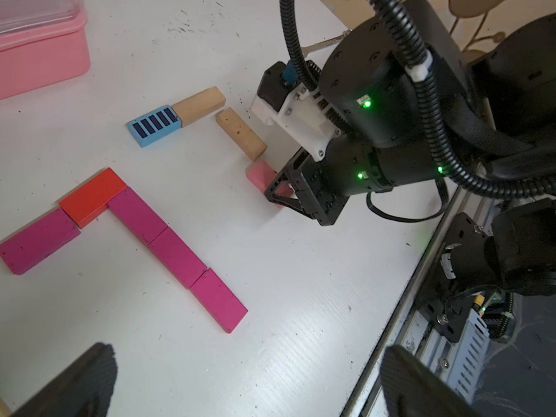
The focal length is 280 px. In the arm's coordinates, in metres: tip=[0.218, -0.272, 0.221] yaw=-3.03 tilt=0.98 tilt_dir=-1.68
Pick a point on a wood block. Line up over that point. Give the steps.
Wood block: pixel (198, 102)
Spot straight below the gripper: (186, 354)
Gap right in the image: about -0.015 m, after correcting for the viewing angle (in raw pixels, the point is right of the landing spot)
Gap up in the image: about 0.282 m
Image right, in the arm's axes = (cos(yaw), sin(yaw)) = (cos(-3.03), sin(-3.03)) = (-0.994, -0.111)
Image up, in the arm's axes = (-sin(yaw), cos(yaw)) = (0.111, -0.994)
Move = gap right * image right + gap up * image up = -0.015 * (-0.994, -0.111) + 0.282 * (0.111, -0.994) = (0.046, -0.279) m
Goal = tip + move = (0.218, -0.272) + (0.046, -0.279) = (0.264, -0.551) m
Length of the move = sqrt(0.046^2 + (-0.279)^2) = 0.283 m
Lined up before the move (within 0.02 m)? 0.283 >= 0.02, so no
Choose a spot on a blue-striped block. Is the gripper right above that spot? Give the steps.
Blue-striped block: pixel (155, 125)
Spot straight below the gripper: (186, 354)
Gap right in the image: about -0.064 m
Gap up in the image: about 0.233 m
Image right, in the arm's axes = (cos(yaw), sin(yaw)) = (cos(-3.03), sin(-3.03)) = (-0.994, -0.111)
Image up, in the arm's axes = (-sin(yaw), cos(yaw)) = (0.111, -0.994)
Move = gap right * image right + gap up * image up = -0.064 * (-0.994, -0.111) + 0.233 * (0.111, -0.994) = (0.089, -0.224) m
Goal = tip + move = (0.218, -0.272) + (0.089, -0.224) = (0.307, -0.496) m
Length of the move = sqrt(0.089^2 + (-0.224)^2) = 0.241 m
Lined up (within 0.02 m)? 0.241 >= 0.02, so no
